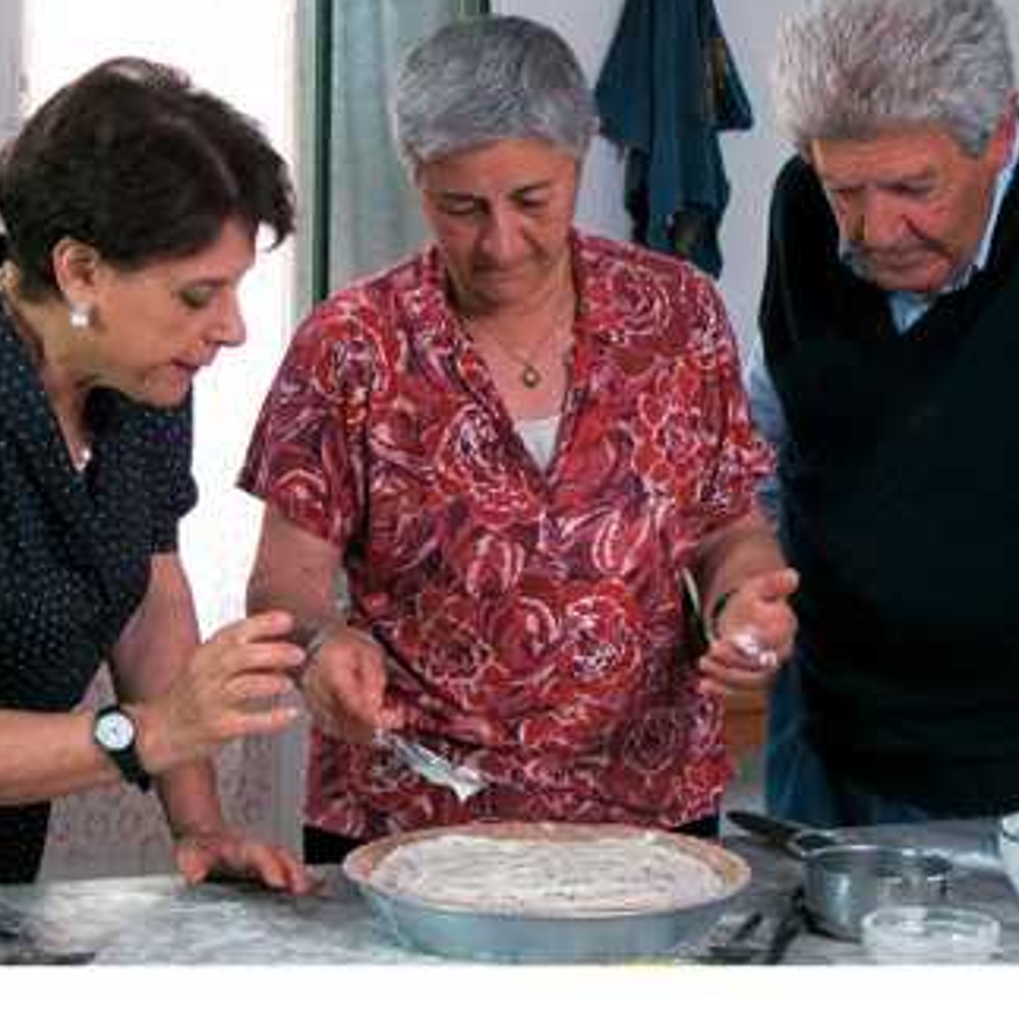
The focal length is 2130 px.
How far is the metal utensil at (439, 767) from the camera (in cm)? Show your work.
Edge pixels: (381, 733), (482, 793)
True size: about 12.0 cm
Size in the image = sqrt((482 - 381)^2 + (793 - 733)^2) = 117 px
Depth = focal length * true size / size in the image = 2130 * 12.0 / 117 = 218.5 cm
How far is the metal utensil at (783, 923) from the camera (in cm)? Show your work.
Edge pixels: (797, 889), (776, 964)
True size: about 6.7 cm
Size in the image = sqrt((797 - 776)^2 + (964 - 889)^2) = 78 px
Depth = focal length * true size / size in the image = 2130 * 6.7 / 78 = 183.0 cm
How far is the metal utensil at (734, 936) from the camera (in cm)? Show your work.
Edge pixels: (704, 959), (762, 910)
True size: about 6.3 cm
Size in the image = sqrt((762 - 704)^2 + (959 - 910)^2) = 76 px
Depth = focal length * true size / size in the image = 2130 * 6.3 / 76 = 176.6 cm
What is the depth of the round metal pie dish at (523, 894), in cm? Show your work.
Edge pixels: (343, 871), (752, 871)
True size: about 32.3 cm
Size in the image = 752 - 343 = 409 px
Depth = focal length * true size / size in the image = 2130 * 32.3 / 409 = 168.2 cm
